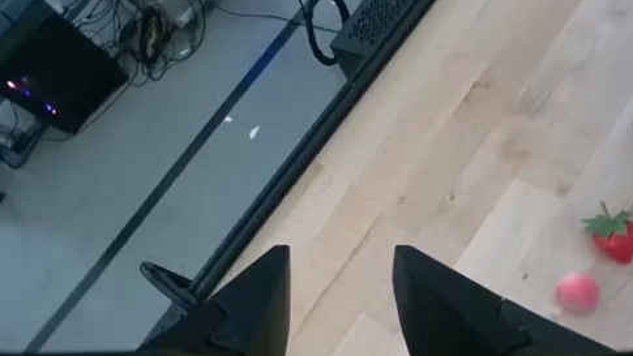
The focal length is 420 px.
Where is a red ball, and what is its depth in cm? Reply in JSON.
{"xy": [577, 292], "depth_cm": 33.5}
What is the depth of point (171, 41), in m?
2.221
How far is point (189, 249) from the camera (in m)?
1.635
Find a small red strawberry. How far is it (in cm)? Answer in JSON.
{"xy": [614, 231], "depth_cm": 34.0}
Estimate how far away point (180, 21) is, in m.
2.009
